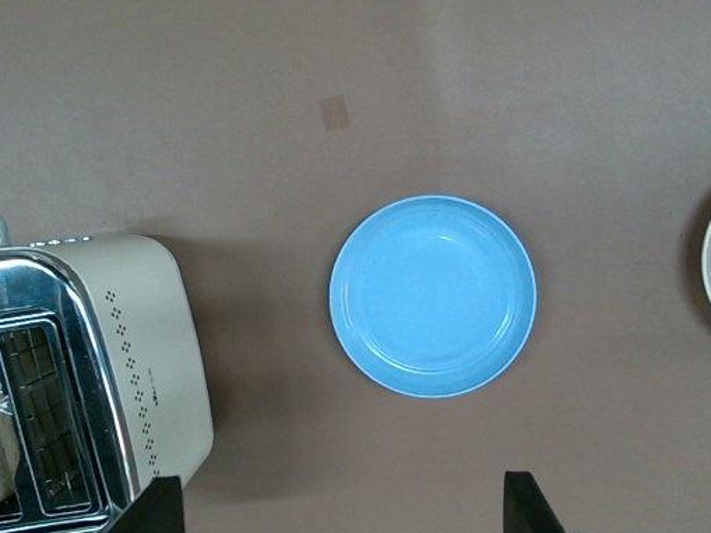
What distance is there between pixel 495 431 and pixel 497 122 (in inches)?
12.34

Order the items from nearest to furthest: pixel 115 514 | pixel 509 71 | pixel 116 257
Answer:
pixel 115 514, pixel 116 257, pixel 509 71

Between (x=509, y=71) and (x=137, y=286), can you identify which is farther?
(x=509, y=71)

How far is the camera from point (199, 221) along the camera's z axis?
548mm

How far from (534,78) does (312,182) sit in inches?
9.21

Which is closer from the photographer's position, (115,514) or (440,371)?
(115,514)

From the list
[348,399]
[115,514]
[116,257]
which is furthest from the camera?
[348,399]

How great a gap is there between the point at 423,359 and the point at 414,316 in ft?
0.149

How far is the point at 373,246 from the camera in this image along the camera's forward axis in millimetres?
526

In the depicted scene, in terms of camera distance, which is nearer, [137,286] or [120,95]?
[137,286]

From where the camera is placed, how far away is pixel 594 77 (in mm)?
504

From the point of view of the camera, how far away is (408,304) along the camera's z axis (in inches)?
21.06

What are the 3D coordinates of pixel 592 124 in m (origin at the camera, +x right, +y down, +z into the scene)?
(0.228, -0.136, 0.509)

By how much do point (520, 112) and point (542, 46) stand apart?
0.063m

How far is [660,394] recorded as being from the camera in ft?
1.754

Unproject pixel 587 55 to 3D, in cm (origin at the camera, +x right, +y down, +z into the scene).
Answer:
(21.9, -20.0, 50.2)

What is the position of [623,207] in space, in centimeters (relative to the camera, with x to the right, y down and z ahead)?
(26.2, -5.8, 51.6)

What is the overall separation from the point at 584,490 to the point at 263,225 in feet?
1.426

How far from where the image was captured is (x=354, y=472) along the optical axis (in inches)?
22.41

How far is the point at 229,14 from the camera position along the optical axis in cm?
52.2

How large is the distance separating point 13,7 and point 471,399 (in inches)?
23.22

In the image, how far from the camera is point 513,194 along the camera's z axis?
0.522 meters

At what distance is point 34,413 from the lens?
39.8 centimetres
